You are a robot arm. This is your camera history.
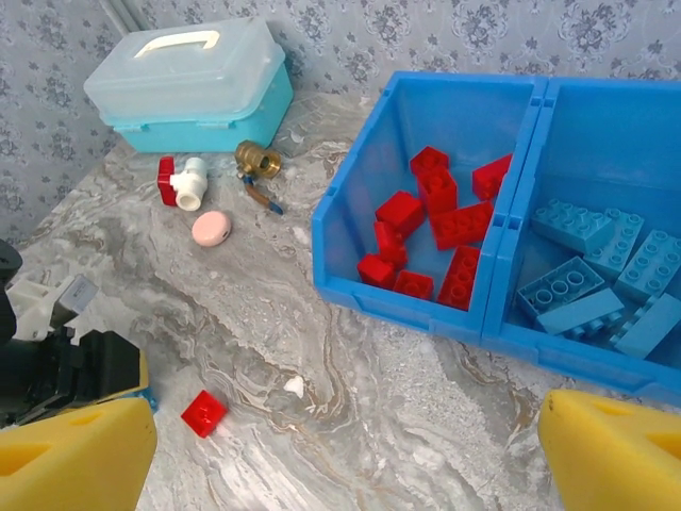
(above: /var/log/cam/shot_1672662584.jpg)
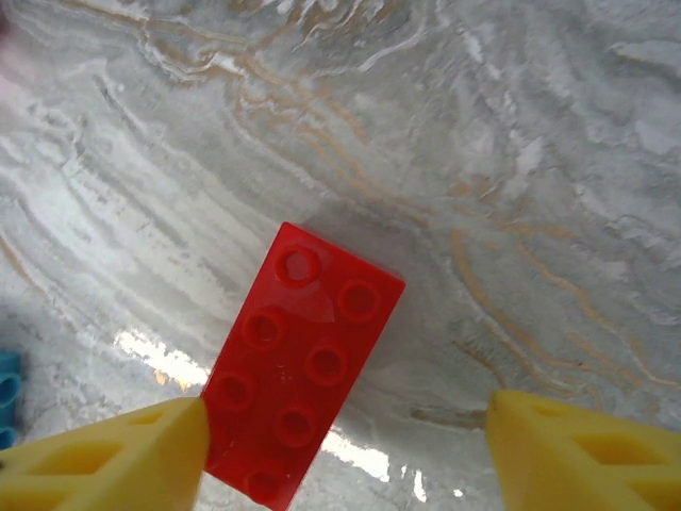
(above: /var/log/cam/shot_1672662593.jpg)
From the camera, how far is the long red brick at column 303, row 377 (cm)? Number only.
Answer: 9.3
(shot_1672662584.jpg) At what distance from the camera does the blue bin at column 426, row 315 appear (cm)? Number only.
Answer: 34.1
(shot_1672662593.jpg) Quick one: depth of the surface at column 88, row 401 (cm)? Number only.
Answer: 12.4
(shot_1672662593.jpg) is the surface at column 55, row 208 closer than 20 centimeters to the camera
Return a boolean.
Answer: true
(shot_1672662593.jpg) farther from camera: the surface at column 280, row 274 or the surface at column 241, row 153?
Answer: surface at column 241, row 153
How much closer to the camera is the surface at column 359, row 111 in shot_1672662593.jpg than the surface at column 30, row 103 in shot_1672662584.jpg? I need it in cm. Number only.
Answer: 52.8
